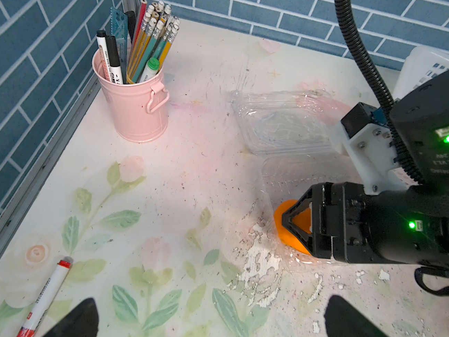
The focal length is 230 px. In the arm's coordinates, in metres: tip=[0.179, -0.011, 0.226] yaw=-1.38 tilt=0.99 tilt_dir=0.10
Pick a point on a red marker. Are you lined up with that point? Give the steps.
Red marker: pixel (42, 308)
Where the gripper would land, going straight down: (187, 306)
Gap right in the picture ≈ -0.167 m
Gap up in the picture ≈ -0.002 m
Picture right, in the arm's axes = (cos(yaw), sin(yaw)) = (cos(-1.38), sin(-1.38)) = (0.190, -0.982)
Picture up, in the arm's axes = (-sin(yaw), cos(yaw)) = (0.982, 0.190)
Move = gap right × picture right + gap up × picture up = -0.167 × (0.190, -0.982) + (-0.002) × (0.982, 0.190) = (-0.034, 0.164) m
Target = tip + move = (0.179, -0.011) + (-0.034, 0.164) = (0.145, 0.153) m
Distance to move = √((-0.034)² + 0.164²) = 0.167 m
Lined up (within 0.02 m)? 0.167 ≥ 0.02, so no
